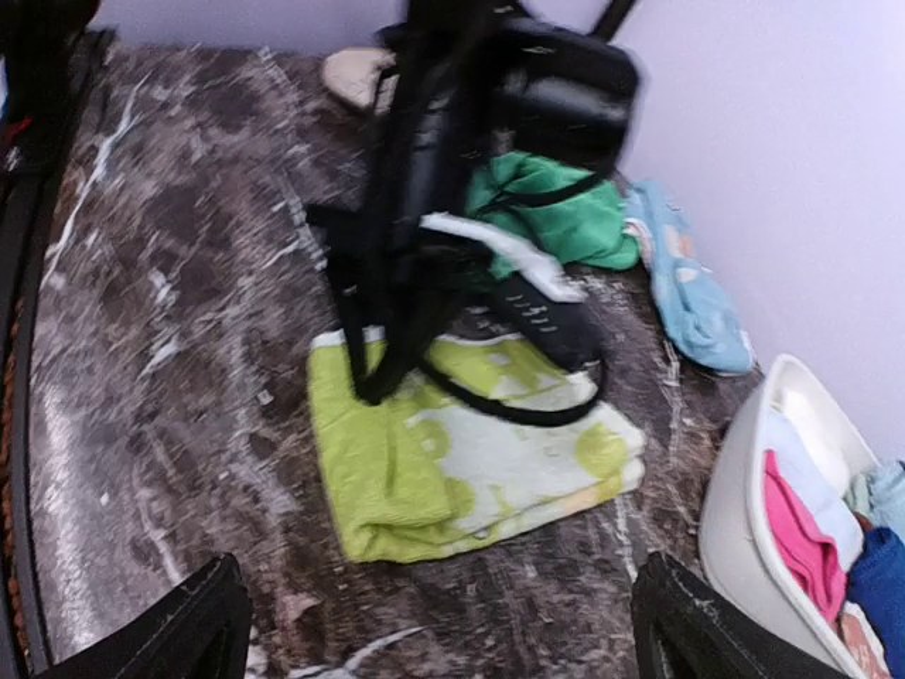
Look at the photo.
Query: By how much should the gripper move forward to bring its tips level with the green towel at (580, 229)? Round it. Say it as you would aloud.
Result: thirty-seven centimetres
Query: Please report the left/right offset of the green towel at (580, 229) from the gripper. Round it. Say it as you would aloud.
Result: right by thirteen centimetres
